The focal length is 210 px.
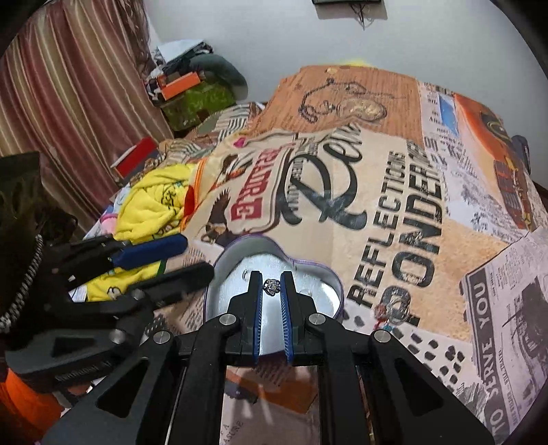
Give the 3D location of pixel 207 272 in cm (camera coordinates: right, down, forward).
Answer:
(-3.5, 2.7, 12.1)

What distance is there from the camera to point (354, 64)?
0.94m

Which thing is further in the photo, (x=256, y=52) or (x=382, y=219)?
(x=256, y=52)

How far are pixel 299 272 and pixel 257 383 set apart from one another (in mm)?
93

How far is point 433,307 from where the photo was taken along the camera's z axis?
128 mm

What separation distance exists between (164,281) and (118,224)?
0.47 m

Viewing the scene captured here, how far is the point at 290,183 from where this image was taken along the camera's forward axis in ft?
0.77

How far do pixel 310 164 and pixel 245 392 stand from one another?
0.801 ft

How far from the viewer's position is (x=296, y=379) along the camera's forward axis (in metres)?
0.12

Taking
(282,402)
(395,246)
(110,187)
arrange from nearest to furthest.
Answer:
(282,402) < (395,246) < (110,187)

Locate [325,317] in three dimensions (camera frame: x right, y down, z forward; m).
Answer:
(0.024, 0.038, 0.080)

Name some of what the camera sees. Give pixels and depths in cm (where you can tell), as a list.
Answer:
- small silver ring [271, 287]
- tin [236, 253]: 17.4 cm

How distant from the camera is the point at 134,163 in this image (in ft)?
3.20

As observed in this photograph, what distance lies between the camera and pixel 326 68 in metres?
0.52

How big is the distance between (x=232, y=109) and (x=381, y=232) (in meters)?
1.06

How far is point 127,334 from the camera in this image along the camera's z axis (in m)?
0.07

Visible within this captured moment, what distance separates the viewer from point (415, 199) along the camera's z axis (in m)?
0.17

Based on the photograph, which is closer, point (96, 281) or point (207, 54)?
point (96, 281)
